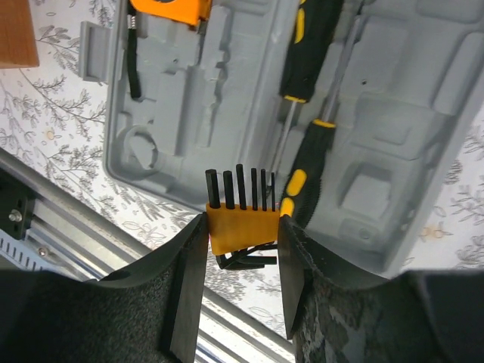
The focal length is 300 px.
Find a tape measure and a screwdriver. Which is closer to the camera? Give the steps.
Tape measure: at (189, 11), depth ≈ 19.8 cm
Screwdriver: at (318, 15), depth ≈ 17.2 cm
Depths: 17.2 < 19.8
Closer: screwdriver
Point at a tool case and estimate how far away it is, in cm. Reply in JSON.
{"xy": [209, 111], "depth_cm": 22.6}
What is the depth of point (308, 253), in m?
0.09
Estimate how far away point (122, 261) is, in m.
0.31
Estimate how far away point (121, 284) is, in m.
0.07
